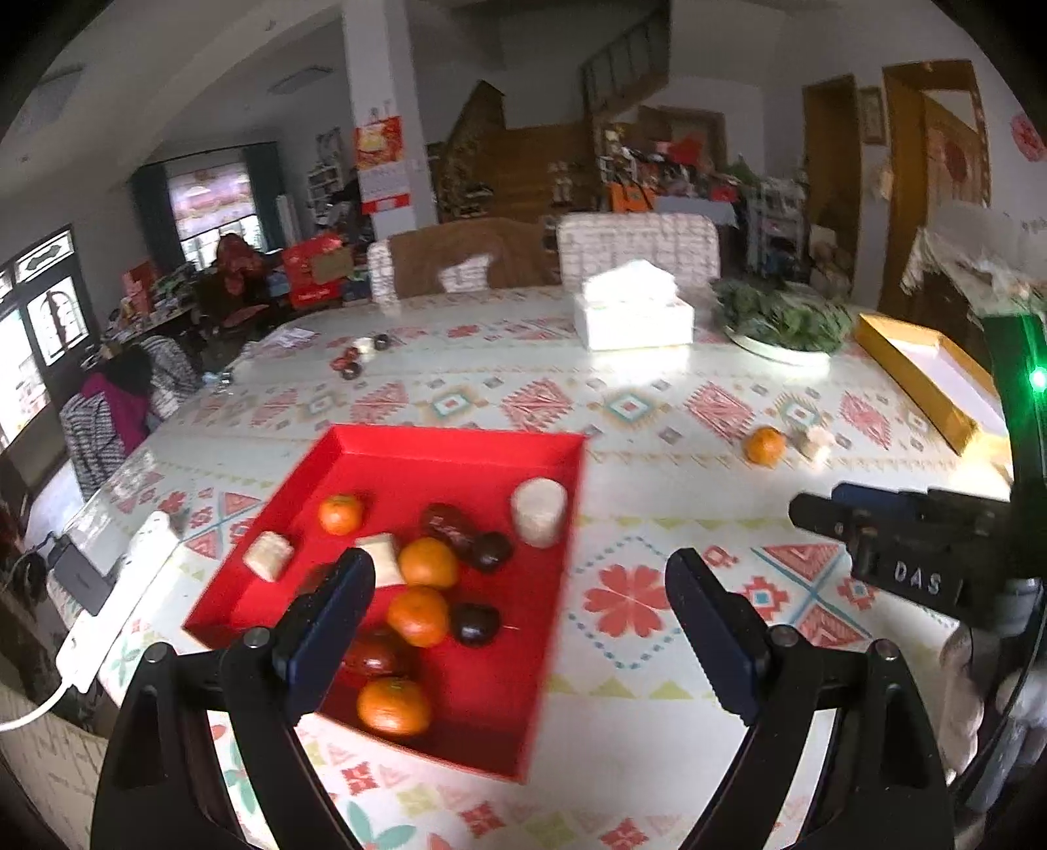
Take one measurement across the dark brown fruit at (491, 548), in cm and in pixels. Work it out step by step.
Real size ≈ 2.7 cm
Opposite edges: (474, 566), (505, 535)
Apparent size = √((505 - 474)² + (566 - 535)²) = 44 px
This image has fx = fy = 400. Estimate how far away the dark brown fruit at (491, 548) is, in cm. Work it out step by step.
Distance from the camera = focal length × real size / apparent size = 400 × 2.7 / 44 = 24.5 cm
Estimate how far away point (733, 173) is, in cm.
324.0
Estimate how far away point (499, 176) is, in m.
3.317
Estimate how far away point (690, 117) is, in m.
3.048
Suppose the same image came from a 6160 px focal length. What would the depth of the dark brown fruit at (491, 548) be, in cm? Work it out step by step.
Distance from the camera = focal length × real size / apparent size = 6160 × 2.7 / 44 = 378.0 cm
